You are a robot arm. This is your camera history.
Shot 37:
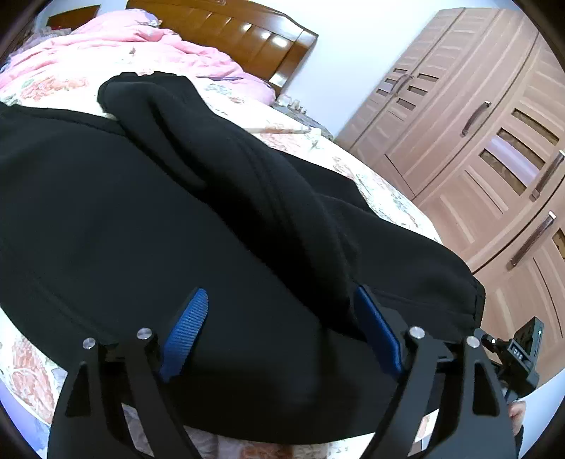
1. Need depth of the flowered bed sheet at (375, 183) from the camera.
48.0cm
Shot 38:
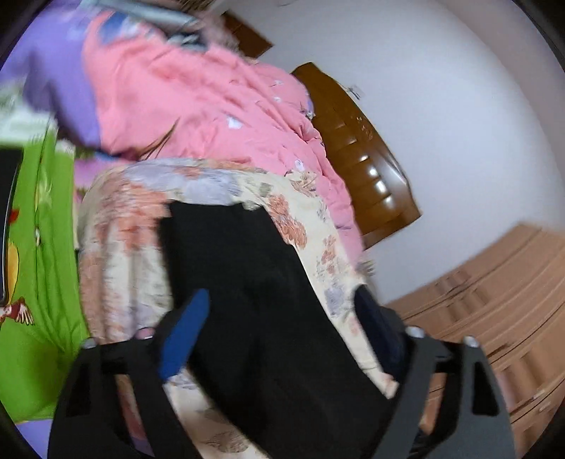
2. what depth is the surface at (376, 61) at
150.4cm
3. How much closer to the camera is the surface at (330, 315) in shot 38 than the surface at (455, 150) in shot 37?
25.3cm
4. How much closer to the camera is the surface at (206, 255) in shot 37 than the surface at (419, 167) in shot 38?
143.2cm
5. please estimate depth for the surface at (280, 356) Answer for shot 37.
12.5cm
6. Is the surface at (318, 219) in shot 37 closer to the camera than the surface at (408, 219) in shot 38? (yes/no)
Yes
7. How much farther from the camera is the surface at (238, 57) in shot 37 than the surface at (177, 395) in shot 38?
106.6cm
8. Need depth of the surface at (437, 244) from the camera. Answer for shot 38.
160.4cm
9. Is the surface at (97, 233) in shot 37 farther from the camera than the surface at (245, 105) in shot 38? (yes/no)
No
